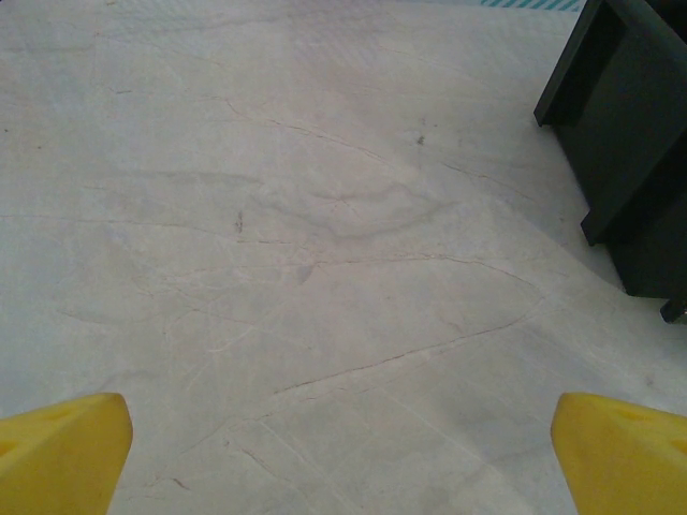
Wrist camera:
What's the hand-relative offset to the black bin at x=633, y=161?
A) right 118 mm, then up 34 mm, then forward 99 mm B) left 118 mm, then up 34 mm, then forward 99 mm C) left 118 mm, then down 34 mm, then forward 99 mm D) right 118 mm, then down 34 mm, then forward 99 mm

A

